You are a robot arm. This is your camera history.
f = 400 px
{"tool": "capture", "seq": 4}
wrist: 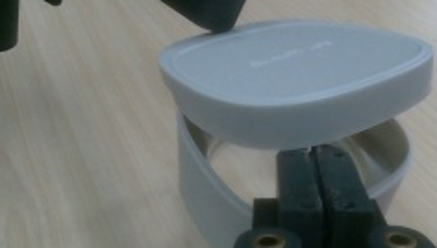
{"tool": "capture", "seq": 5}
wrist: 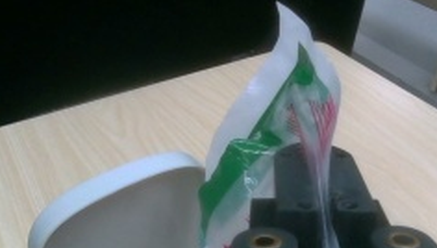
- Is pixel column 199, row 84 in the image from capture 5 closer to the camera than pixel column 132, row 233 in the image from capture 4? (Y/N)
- N
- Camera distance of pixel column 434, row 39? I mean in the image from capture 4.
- 15.4 inches
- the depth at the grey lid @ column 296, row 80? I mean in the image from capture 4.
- 5.1 inches
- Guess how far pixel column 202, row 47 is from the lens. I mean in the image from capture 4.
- 6.1 inches
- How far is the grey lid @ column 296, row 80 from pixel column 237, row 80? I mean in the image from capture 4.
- 0.8 inches
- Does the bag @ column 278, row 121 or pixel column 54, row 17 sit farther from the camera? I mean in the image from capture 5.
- pixel column 54, row 17
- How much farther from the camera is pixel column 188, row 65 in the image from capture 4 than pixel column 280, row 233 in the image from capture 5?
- 2.9 inches
